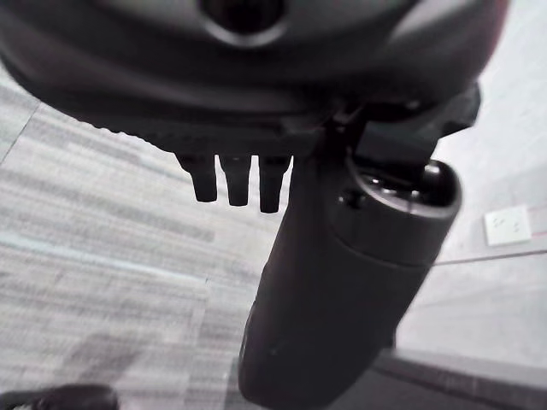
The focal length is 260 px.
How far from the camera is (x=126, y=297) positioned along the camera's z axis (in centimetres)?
54.2

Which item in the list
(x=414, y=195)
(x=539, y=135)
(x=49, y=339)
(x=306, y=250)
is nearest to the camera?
(x=414, y=195)

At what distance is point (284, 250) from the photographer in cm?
11.7

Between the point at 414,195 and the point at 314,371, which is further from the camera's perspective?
the point at 314,371

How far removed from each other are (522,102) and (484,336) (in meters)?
0.596

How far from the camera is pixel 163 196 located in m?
0.643

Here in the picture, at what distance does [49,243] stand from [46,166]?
0.556 feet

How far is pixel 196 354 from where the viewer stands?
57.3cm

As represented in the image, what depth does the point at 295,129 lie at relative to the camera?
0.064m

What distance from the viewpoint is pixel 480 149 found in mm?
716

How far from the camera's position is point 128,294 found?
54.6cm

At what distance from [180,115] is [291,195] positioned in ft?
0.196

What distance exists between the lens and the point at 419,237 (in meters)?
0.084

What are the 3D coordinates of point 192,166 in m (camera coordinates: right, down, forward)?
(-0.043, -0.024, 0.133)

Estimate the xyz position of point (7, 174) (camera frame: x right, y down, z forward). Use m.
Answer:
(-0.539, -0.078, 0.509)

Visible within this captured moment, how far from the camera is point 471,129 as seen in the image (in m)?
0.761

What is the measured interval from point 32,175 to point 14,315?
27.6cm

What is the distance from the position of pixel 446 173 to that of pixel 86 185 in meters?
0.683

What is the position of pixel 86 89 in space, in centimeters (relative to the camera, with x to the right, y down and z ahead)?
(-3.6, -2.4, 4.9)

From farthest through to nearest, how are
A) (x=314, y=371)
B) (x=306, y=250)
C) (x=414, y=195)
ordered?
1. (x=314, y=371)
2. (x=306, y=250)
3. (x=414, y=195)

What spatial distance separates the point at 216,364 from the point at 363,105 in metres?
0.660

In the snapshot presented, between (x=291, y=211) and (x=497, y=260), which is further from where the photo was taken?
(x=497, y=260)

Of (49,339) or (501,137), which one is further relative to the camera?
(501,137)
